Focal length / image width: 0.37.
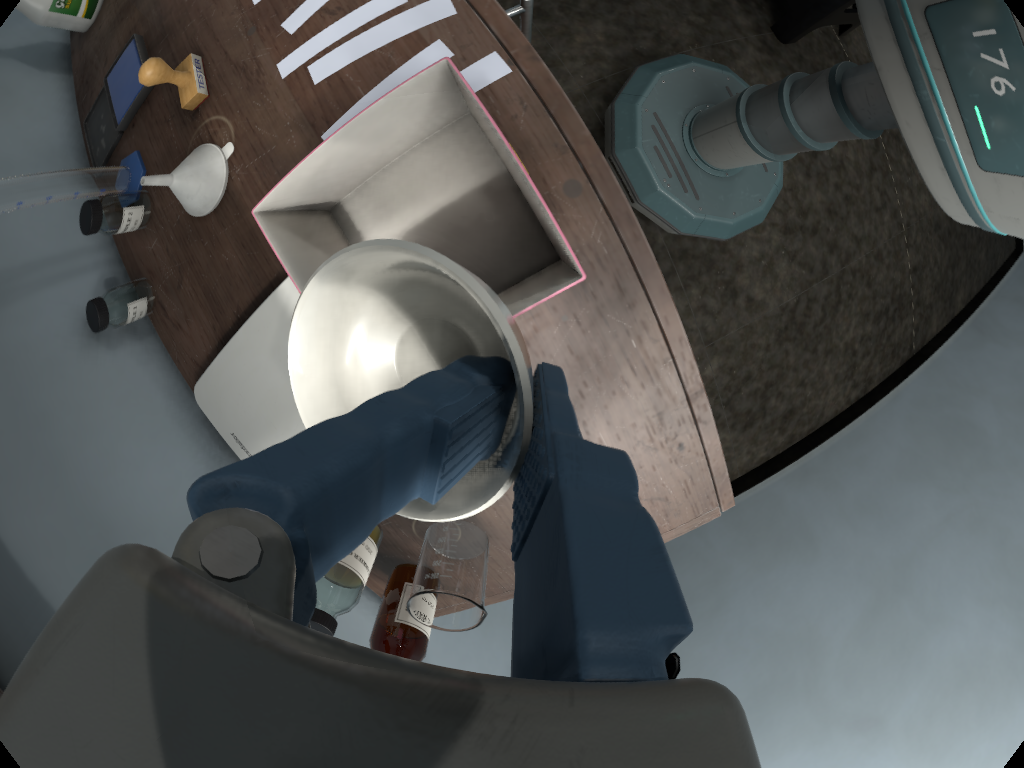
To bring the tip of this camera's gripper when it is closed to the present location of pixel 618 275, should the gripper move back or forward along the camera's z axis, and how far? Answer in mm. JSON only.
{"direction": "forward", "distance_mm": 119}

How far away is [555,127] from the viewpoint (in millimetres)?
220

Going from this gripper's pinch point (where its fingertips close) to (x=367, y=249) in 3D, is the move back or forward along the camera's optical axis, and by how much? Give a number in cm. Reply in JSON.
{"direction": "back", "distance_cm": 4.2}

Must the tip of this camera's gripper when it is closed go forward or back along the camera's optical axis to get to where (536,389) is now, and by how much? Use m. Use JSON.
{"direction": "back", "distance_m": 0.021}

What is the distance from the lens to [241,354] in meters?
0.27

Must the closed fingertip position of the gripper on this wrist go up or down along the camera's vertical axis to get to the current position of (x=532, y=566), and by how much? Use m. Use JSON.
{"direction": "down", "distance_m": 0.033}

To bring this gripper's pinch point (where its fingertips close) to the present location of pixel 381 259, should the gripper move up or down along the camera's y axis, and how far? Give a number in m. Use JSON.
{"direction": "up", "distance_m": 0.046}

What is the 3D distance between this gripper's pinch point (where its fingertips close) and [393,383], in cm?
5.8

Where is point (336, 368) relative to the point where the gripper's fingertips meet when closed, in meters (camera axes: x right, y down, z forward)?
(-0.079, -0.012, 0.003)

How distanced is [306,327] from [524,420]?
0.297ft

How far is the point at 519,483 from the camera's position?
10.6 cm

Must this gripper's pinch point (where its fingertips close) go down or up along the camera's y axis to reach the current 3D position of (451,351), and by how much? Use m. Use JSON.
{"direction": "up", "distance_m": 0.018}

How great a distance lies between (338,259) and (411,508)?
0.09m

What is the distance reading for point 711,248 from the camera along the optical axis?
999mm

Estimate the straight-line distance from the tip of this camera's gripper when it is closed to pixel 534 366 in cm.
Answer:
15.1

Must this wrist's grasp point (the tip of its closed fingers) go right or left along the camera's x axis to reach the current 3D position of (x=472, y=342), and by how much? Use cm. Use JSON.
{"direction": "left", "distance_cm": 2.0}

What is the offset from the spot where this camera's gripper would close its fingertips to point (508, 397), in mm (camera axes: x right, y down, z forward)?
(-6, -1, -25)

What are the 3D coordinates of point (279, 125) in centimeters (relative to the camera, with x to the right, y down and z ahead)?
(-18.8, -20.9, 21.2)

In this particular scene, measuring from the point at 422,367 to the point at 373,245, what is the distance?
0.202 feet

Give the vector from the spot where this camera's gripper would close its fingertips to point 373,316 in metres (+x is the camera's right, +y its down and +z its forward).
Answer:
(-0.061, -0.033, 0.000)
